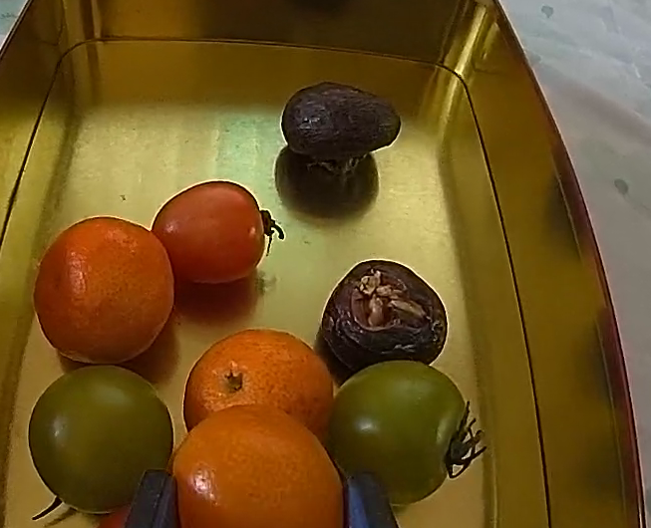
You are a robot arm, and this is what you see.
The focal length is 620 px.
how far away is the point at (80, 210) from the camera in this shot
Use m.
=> The camera is 0.20 m from the point at (80, 210).
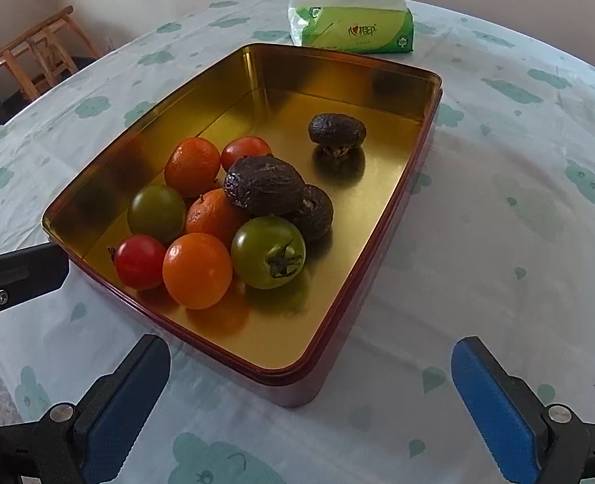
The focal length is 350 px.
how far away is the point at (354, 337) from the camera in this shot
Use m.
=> The camera is 0.17 m from the point at (354, 337).
